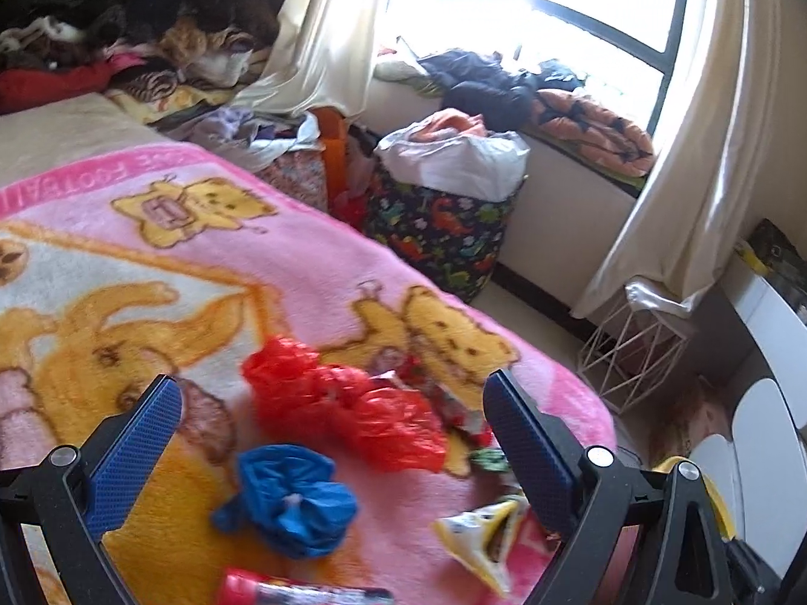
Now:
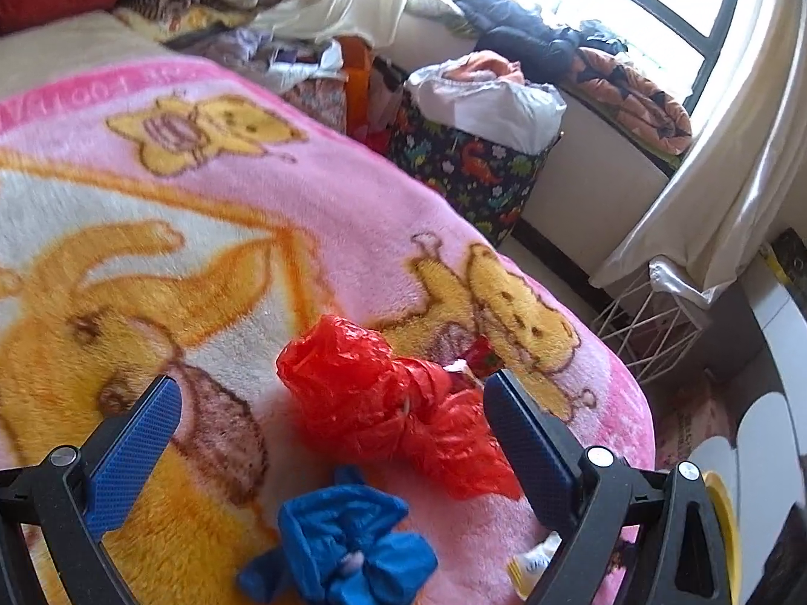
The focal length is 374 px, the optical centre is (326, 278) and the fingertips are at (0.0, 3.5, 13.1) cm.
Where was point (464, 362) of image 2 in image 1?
[393, 373]
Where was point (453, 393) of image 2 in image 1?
[373, 389]
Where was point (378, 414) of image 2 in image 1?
[306, 396]
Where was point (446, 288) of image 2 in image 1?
[383, 321]
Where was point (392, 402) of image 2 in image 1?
[318, 390]
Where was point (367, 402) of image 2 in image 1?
[297, 388]
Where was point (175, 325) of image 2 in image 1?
[173, 353]
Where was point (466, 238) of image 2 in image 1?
[407, 282]
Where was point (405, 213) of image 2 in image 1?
[354, 267]
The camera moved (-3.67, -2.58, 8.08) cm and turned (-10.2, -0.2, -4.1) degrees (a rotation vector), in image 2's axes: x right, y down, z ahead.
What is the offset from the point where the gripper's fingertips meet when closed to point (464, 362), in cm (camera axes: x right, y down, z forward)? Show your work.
In image 1: (393, 373)
Lens distortion: too large to triangulate
Depth ≈ 21.8 cm
Right of the camera ≈ 8.6 cm
Down from the camera ≈ 5.3 cm
From the fingertips = (right, down, depth) − fingertips = (8.6, 5.3, 21.8) − (0.0, 3.5, 13.1) = (8.6, 1.8, 8.7) cm
If I closed now, would that point be between the fingertips? no
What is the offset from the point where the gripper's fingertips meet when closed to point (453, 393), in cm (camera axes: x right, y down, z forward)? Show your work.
In image 1: (373, 389)
Lens distortion: too large to triangulate
Depth ≈ 19.1 cm
Right of the camera ≈ 7.0 cm
Down from the camera ≈ 6.4 cm
From the fingertips = (right, down, depth) − fingertips = (7.0, 6.4, 19.1) − (0.0, 3.5, 13.1) = (7.0, 2.9, 6.0) cm
If I closed now, would that point be between the fingertips? no
